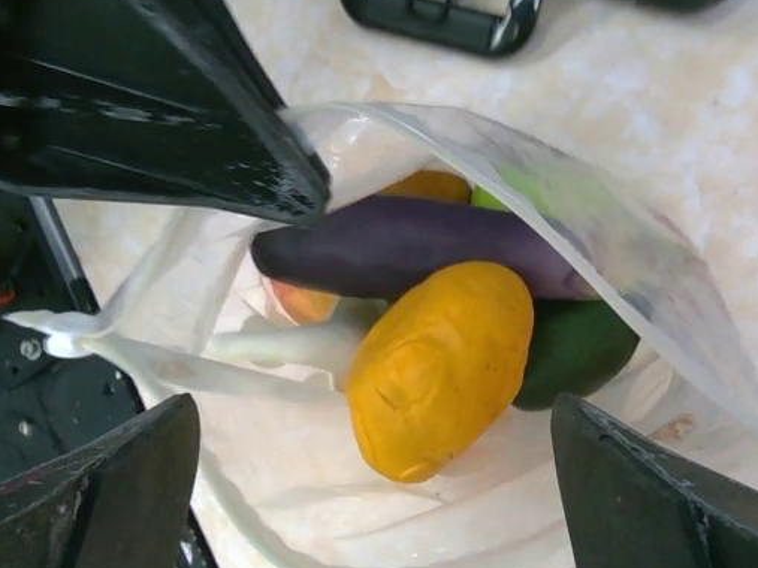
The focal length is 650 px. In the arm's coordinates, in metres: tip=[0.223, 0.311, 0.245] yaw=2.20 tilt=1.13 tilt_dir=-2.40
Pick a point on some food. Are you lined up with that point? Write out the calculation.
Food: pixel (440, 366)
Where the gripper would land if lowered vertically: (438, 435)
Offset right in the image: about 0.003 m
Offset up in the image: about 0.024 m
Image right, in the arm's axes = (cos(yaw), sin(yaw)) = (cos(2.20), sin(2.20)) = (-0.589, 0.808)
Image up, in the arm's axes = (-sin(yaw), cos(yaw)) = (-0.808, -0.589)
Move = offset right * image right + offset up * image up = 0.003 * (-0.589, 0.808) + 0.024 * (-0.808, -0.589) = (-0.021, -0.012) m
New position = tip + move = (0.223, 0.311) + (-0.021, -0.012) = (0.202, 0.299) m
Length of the move = sqrt((-0.021)^2 + (-0.012)^2) = 0.024 m
Lined up (within 0.02 m)? 0.024 >= 0.02, so no
